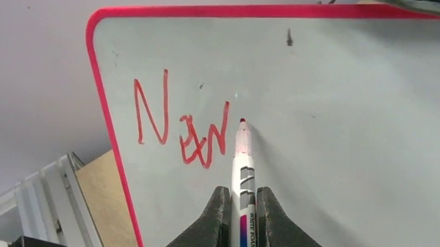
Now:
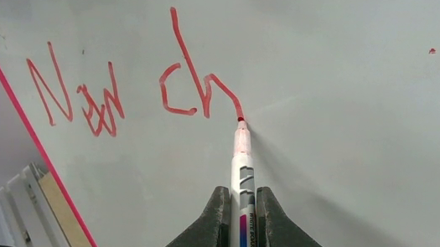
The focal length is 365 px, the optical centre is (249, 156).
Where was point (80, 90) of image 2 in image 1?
[184, 119]
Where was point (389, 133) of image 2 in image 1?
out of view
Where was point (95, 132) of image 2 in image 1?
[187, 160]
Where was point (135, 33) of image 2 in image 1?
[265, 83]
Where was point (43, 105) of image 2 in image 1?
[137, 124]
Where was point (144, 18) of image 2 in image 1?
[281, 72]
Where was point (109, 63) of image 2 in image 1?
[226, 102]
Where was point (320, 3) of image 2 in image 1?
out of view
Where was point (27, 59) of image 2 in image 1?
[135, 80]
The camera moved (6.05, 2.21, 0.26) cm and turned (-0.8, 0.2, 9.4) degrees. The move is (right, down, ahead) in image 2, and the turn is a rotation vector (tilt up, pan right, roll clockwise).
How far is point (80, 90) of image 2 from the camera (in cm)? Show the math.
Match in image 1: (184, 119)
Lens distortion: small
Without the rotation = (184, 119) rotated by (0.8, -0.2, -9.4) degrees = (177, 125)
Shift in x = 177 - 80 = 97 px
Pixels from centre = 177 - 249 = -72 px
Depth = (focal length · move right - pixels from centre · move ahead) / shift = (365 · 6.05 - (-72) · 0.26) / 97 = (2208.25 - (-18.72)) / 97 = 2226.97 / 97 = 23.0 cm
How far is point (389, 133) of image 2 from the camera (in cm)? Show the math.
Match in image 1: out of view, so can't triangulate
Depth ≈ 16.3 cm
